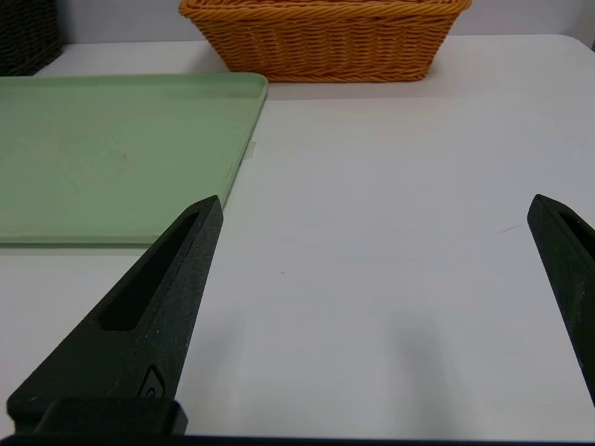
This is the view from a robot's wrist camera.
- Is the gap between the camera and the point at (194, 145) smaller than 20 cm?
= No.
- What's the camera's distance to the point at (312, 419)? Give it in centimetres.
= 17.9
- Give the 3D distance separating the point at (51, 263) and the point at (424, 279). Give it in centimetres.
= 23.6
- Relative to the camera, is the point at (49, 197) farther off than the point at (51, 263)?
= Yes.
- Can you measure the point at (194, 145) to the point at (49, 197)? Give it in centimetres.
= 11.7
